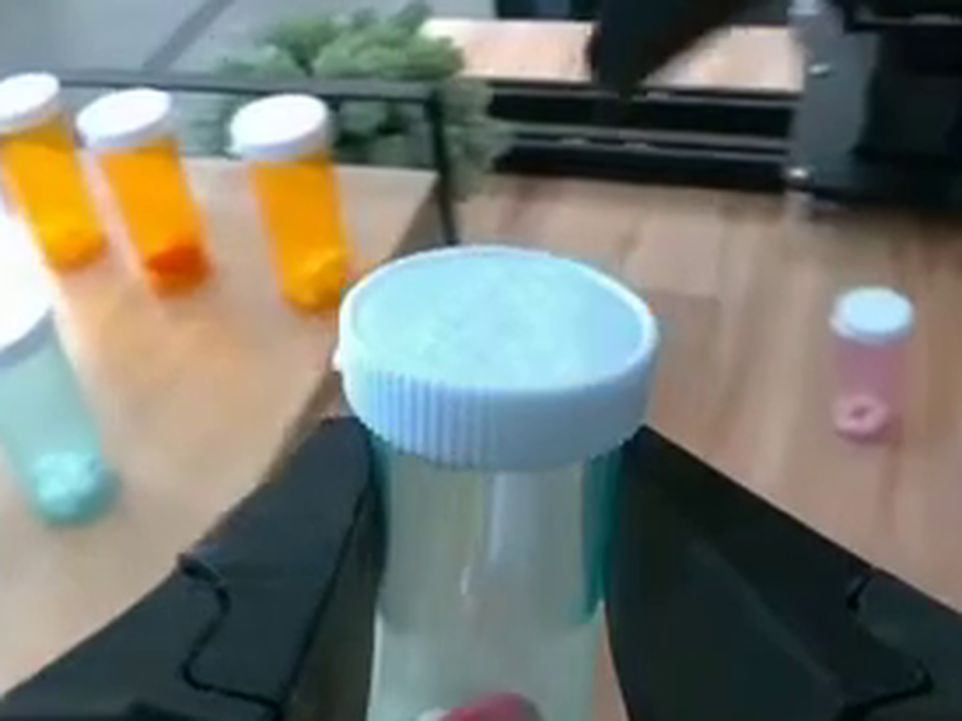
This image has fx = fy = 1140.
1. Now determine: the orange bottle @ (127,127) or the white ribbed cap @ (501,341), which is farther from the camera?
The orange bottle
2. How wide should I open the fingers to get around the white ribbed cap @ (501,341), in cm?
About 2.7cm
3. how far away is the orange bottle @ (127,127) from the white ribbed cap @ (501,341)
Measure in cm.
About 25.4cm
